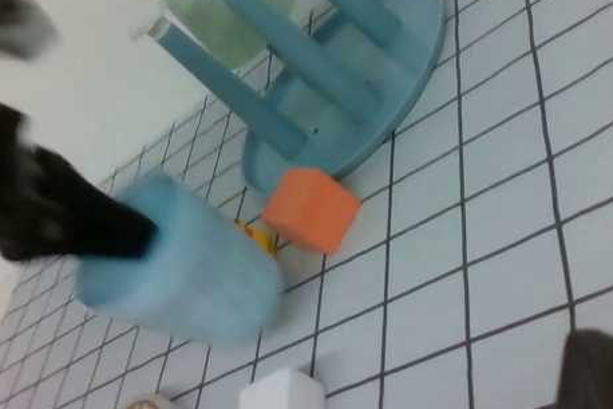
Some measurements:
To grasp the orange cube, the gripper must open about 4.4 centimetres.
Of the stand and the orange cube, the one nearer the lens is the orange cube.
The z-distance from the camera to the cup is 34.7 centimetres.
